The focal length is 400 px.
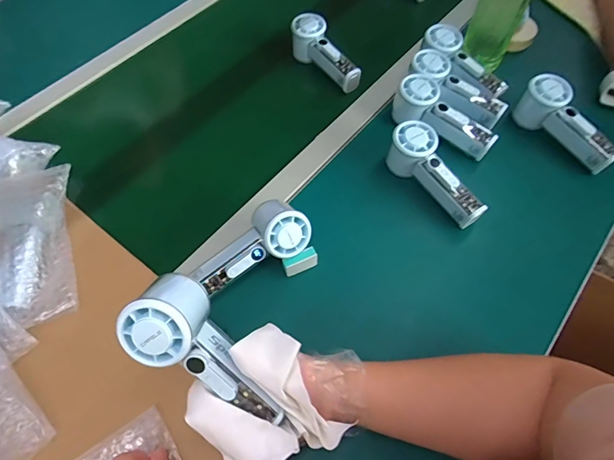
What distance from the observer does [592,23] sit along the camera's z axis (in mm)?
718

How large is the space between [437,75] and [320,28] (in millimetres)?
213

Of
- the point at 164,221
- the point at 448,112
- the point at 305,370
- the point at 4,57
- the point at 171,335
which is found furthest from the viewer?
the point at 4,57

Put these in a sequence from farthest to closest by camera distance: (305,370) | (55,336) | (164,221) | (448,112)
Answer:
(164,221), (448,112), (55,336), (305,370)

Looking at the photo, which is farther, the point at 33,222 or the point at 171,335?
the point at 33,222

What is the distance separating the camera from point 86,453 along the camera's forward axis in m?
0.38

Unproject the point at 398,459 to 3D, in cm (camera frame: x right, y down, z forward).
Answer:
(8.6, 21.7, 38.3)

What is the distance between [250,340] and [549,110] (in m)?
0.52

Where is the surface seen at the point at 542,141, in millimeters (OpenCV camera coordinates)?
(346, -130, 604)

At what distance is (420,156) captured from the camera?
521mm

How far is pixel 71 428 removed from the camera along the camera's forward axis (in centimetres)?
40.9

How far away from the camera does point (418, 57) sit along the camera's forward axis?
0.59 m

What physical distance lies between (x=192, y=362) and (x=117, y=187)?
39.2 centimetres

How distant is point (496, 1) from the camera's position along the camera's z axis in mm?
561

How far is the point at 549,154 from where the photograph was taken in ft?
1.98

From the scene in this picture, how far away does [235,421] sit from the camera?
31.0 centimetres

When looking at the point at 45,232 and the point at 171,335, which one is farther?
the point at 45,232

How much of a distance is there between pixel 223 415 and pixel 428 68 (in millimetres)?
525

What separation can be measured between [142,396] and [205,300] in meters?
0.20

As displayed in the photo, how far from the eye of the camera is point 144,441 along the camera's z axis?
37.8cm

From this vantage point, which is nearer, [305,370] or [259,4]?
[305,370]

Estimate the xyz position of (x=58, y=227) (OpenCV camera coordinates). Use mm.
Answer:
(-321, -3, 506)

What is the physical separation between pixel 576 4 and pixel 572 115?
0.40 m
